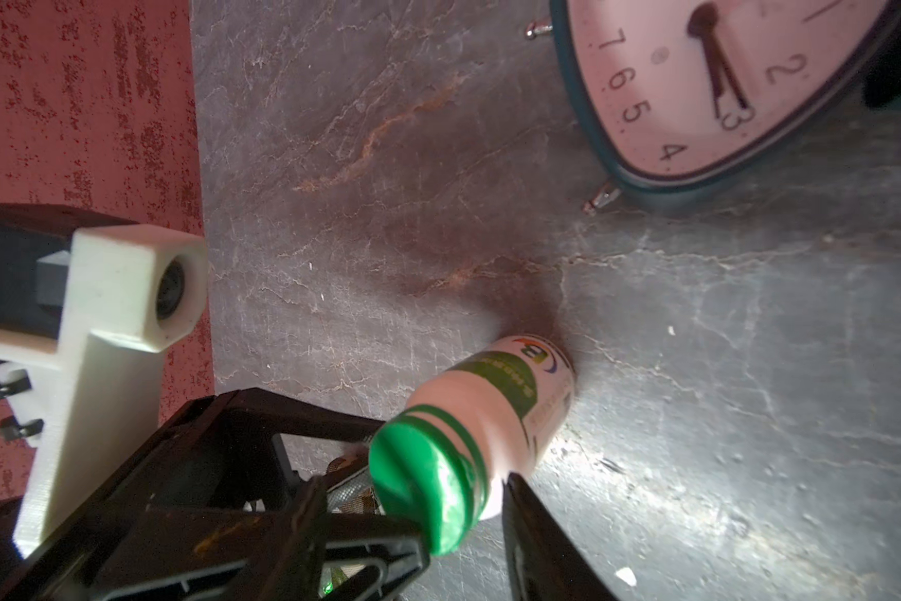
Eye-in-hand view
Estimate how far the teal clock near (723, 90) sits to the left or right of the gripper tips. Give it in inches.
Right by 3.5 inches.

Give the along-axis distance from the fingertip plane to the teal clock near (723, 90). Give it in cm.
About 4.9 centimetres.

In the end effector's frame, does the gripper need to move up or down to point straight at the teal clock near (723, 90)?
Up.

